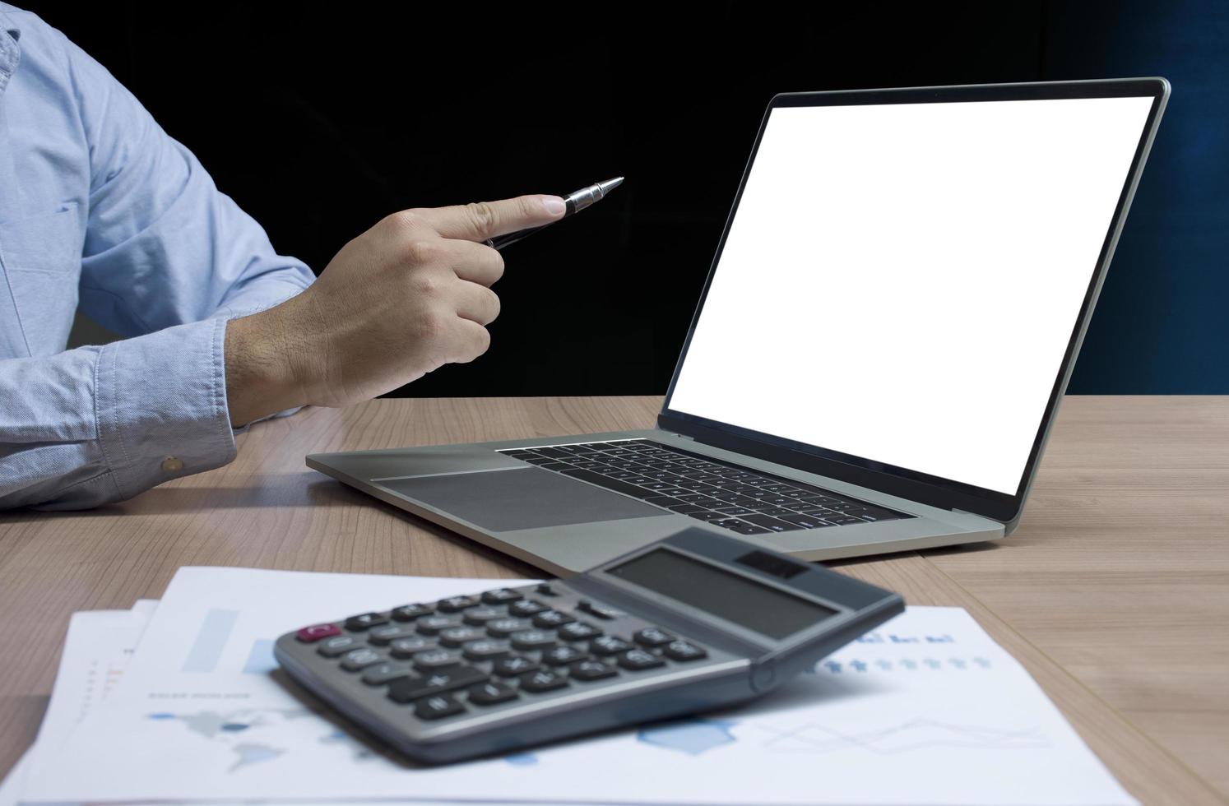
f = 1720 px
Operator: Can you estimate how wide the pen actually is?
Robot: 1.1 cm
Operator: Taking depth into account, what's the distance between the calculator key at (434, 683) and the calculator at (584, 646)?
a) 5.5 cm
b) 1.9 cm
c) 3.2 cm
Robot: a
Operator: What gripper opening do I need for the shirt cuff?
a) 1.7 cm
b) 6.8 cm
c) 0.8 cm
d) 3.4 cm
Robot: b
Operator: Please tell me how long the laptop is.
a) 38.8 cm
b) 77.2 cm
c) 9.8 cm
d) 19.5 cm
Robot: a
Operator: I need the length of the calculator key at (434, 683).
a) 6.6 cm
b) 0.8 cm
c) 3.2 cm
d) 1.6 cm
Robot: c
